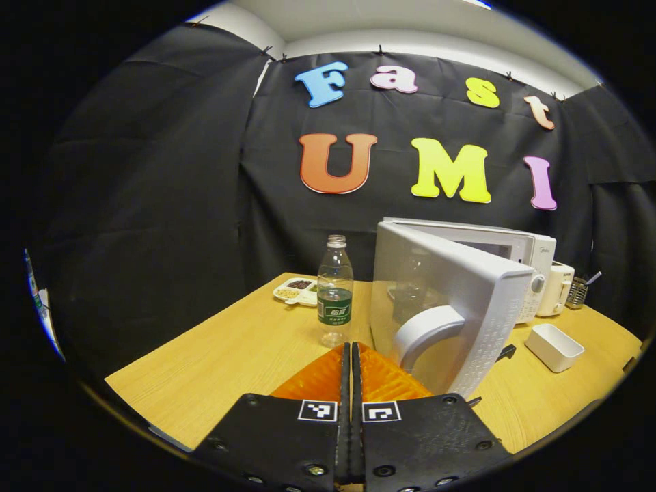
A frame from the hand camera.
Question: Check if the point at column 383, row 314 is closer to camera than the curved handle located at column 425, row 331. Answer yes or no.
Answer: no

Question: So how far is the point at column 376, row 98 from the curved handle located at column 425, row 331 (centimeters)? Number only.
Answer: 103.6

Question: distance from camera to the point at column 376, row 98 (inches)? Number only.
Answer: 29.3

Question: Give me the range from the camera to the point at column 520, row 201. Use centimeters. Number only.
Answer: 62.6

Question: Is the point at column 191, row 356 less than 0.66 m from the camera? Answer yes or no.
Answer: yes

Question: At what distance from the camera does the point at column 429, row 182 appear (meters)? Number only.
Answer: 0.751

